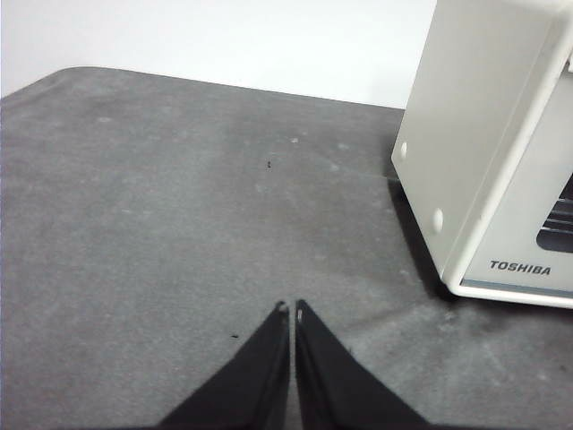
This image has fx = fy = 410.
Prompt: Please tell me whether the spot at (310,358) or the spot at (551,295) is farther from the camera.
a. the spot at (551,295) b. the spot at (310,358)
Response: a

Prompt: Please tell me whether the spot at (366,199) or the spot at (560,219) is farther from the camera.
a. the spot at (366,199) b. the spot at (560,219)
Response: a

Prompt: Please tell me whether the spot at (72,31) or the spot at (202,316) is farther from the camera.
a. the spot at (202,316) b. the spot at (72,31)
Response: b

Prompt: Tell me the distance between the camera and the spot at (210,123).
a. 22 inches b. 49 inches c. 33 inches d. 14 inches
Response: a

